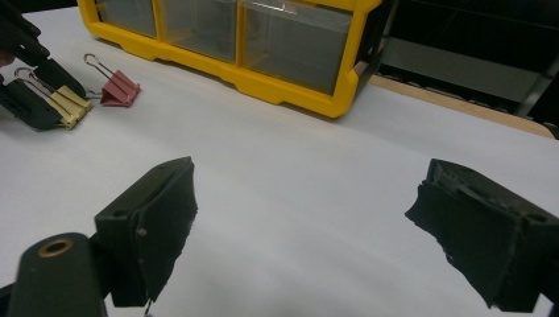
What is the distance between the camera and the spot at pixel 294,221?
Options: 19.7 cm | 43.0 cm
19.7 cm
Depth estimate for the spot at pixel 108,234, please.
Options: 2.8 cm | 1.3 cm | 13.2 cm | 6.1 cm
6.1 cm
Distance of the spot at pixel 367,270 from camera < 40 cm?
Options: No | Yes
Yes
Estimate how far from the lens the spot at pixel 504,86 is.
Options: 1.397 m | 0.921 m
1.397 m
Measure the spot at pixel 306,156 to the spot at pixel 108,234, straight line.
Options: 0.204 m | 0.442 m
0.204 m
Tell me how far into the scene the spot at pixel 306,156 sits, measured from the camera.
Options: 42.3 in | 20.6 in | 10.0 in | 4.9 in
10.0 in
